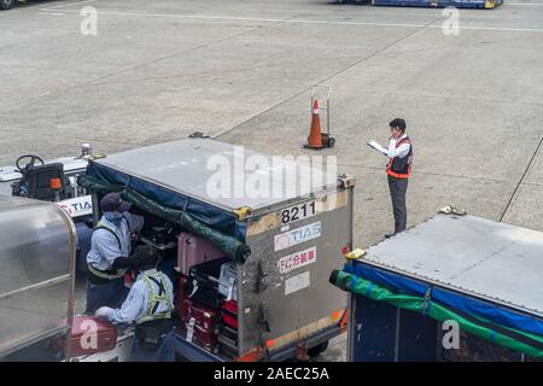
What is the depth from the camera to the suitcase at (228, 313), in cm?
725.8
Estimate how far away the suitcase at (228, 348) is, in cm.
734.8
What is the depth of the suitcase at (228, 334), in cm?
731.8
